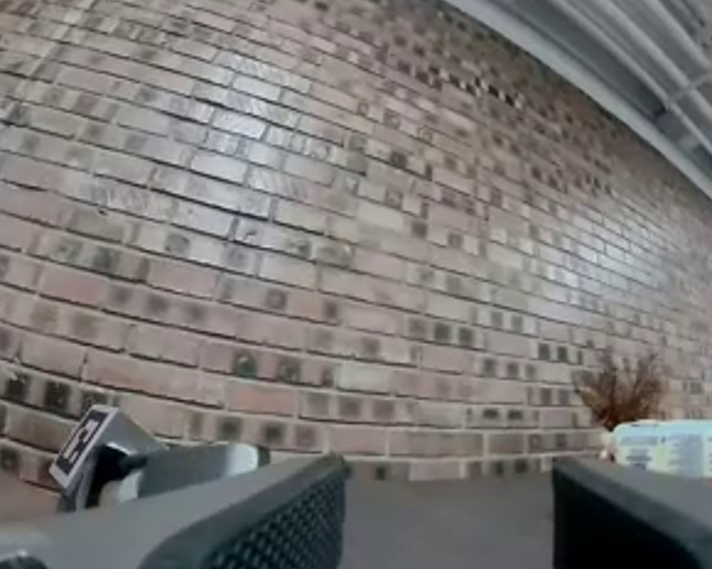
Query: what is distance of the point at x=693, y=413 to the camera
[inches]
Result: It's about 40.7 in away.
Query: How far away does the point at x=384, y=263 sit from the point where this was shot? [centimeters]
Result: 77.0 cm or so.
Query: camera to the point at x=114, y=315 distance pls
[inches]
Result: The point at x=114, y=315 sits about 22.8 in away.
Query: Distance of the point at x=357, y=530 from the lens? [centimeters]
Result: About 30.3 cm from the camera.
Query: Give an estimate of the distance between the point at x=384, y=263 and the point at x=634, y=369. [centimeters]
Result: They're about 91.0 cm apart.
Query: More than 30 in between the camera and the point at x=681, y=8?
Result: yes
